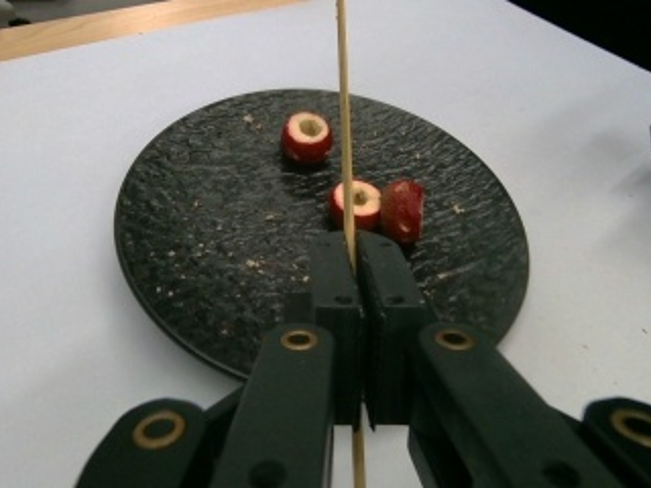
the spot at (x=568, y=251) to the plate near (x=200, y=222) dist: 21 centimeters
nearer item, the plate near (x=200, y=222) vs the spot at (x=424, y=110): The plate near (x=200, y=222)
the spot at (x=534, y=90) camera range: 39 centimeters
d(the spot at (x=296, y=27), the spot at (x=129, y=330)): 32 centimeters
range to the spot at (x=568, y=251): 27 centimeters
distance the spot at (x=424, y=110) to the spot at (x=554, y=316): 18 centimeters
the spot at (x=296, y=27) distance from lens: 40 centimeters
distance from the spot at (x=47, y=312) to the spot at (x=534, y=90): 39 centimeters
